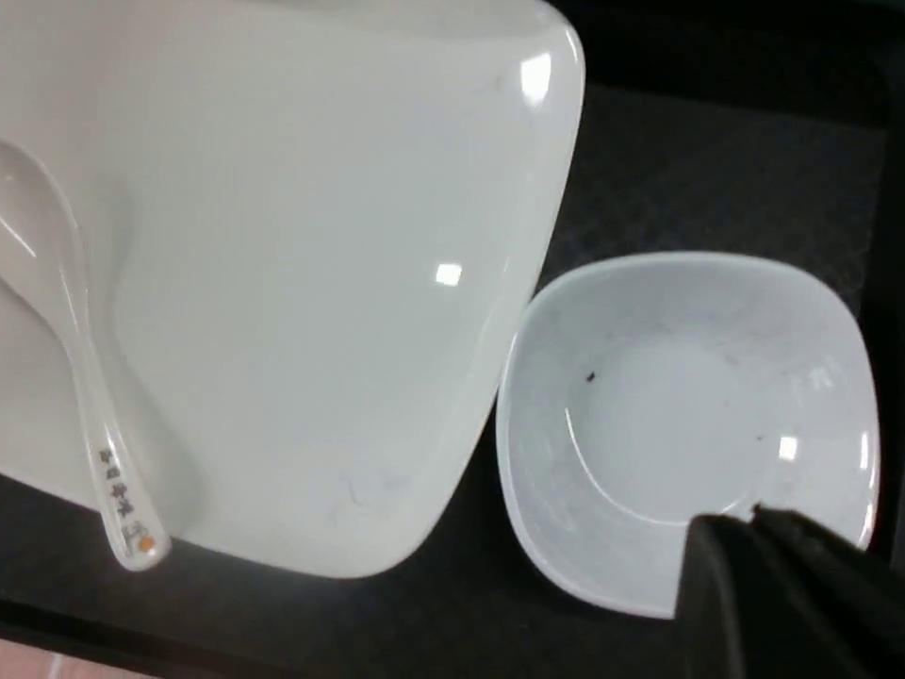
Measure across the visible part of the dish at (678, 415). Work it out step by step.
Actual size ≈ 12.9 cm
Edges: (497, 463), (875, 397)
Apparent size = sqrt((875 - 497)^2 + (463 - 397)^2) = 384 px
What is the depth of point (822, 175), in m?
0.333
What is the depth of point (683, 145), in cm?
33.9
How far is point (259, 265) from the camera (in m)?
0.342
